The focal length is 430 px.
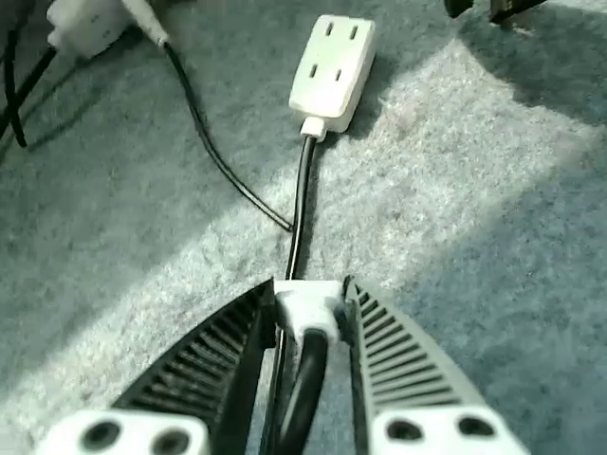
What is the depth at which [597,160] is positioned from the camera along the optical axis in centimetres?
18.4

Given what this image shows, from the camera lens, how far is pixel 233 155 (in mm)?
219

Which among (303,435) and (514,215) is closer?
(303,435)

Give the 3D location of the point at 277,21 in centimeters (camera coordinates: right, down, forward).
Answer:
(-1.4, -11.7, 24.3)

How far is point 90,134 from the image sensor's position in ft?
0.790

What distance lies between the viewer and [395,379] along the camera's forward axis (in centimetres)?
8.9

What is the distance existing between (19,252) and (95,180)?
2.11 inches

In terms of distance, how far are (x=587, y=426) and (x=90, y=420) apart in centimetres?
16.3

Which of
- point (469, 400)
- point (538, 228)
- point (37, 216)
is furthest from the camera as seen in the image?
point (37, 216)

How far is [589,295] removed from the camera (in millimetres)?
167

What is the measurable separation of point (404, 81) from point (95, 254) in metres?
0.177

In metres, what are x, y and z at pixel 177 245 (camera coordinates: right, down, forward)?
(-0.061, 0.009, 0.208)

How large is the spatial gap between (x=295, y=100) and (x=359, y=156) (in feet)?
0.133

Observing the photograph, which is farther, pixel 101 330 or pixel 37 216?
pixel 37 216

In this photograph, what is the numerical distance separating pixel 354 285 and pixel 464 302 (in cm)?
6.7

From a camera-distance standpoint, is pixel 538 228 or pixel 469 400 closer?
pixel 469 400

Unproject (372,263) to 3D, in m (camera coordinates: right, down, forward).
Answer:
(0.030, 0.015, 0.187)

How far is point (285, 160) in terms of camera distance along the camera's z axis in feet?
0.696

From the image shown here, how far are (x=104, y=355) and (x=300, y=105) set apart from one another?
14.6 centimetres

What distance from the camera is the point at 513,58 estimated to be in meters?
0.208

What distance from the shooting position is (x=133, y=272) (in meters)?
0.208

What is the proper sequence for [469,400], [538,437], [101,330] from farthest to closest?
[101,330] → [538,437] → [469,400]

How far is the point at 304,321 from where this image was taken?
12.0 centimetres
